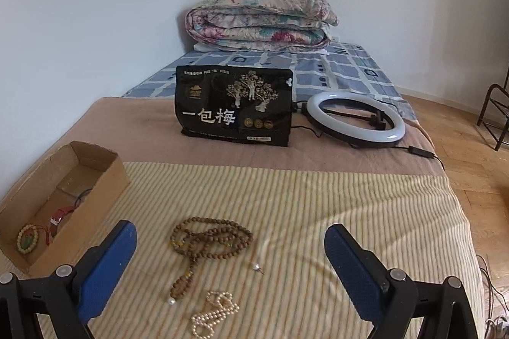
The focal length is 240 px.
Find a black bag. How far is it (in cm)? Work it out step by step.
Pixel: (220, 102)
Opposite edges: (230, 141), (235, 67)
Span in the image = √((235 − 230)² + (141 − 67)²) = 74 px
Real span ≈ 14.6 cm
Distance from the camera = focal length × real span ÷ span in the image = 240 × 14.6 ÷ 74 = 47.4 cm
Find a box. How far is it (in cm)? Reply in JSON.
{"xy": [80, 166], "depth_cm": 43.6}
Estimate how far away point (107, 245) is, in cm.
8.7
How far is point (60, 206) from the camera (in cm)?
35.3
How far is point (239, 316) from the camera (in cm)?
21.8
